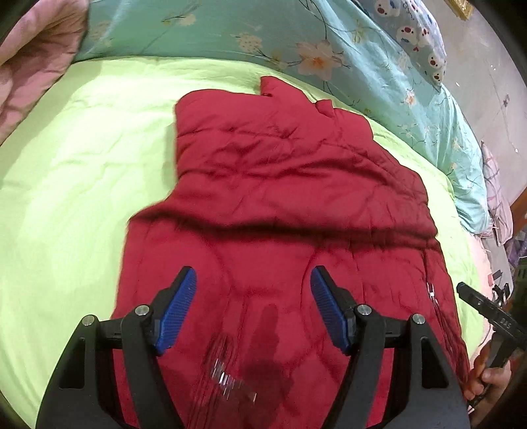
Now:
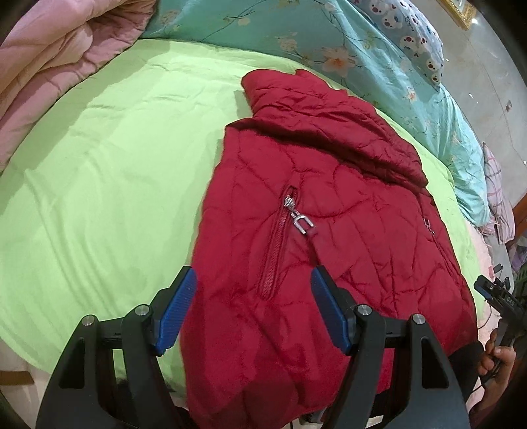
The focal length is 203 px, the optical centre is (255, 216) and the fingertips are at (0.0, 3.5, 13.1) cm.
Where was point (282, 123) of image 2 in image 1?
[208, 213]
